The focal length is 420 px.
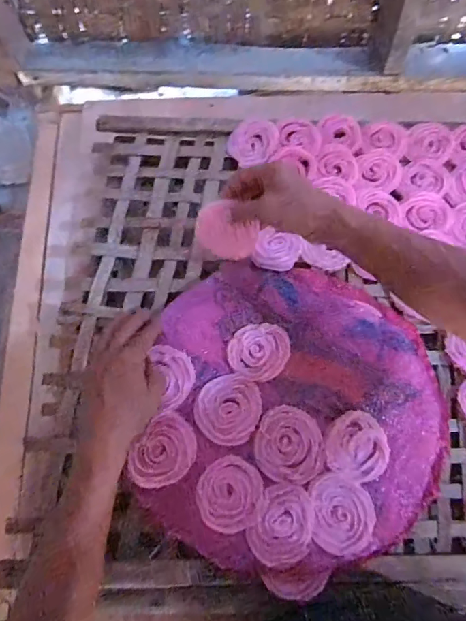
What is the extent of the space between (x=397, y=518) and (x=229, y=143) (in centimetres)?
52.7

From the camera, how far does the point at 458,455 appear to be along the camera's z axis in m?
0.49

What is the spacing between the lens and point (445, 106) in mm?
675

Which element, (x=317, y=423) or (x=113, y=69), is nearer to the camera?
(x=317, y=423)

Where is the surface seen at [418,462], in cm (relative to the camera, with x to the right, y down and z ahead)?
(20.5, 16.8, 46.3)

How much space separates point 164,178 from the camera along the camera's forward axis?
1.946 ft

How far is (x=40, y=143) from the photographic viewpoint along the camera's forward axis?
65.3cm

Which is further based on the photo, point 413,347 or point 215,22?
point 215,22

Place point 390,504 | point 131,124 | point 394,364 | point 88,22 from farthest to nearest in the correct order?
point 88,22 > point 131,124 > point 394,364 > point 390,504

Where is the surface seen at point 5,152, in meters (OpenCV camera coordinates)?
(-0.396, -0.276, 0.730)

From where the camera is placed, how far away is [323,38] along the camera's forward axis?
811mm

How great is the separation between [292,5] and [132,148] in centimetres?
42.7

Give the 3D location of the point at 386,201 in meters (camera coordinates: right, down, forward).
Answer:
(0.215, -0.152, 0.585)

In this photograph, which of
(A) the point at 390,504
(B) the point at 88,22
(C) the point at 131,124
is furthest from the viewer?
(B) the point at 88,22

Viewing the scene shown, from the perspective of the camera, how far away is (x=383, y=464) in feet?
1.51

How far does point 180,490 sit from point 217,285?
0.24m

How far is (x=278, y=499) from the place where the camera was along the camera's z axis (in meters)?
0.44

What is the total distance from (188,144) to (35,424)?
440 millimetres

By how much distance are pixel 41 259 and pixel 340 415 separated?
445 millimetres

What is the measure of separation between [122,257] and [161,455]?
0.26 metres

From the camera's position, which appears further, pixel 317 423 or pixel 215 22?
pixel 215 22

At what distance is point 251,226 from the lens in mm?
480

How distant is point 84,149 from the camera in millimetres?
647
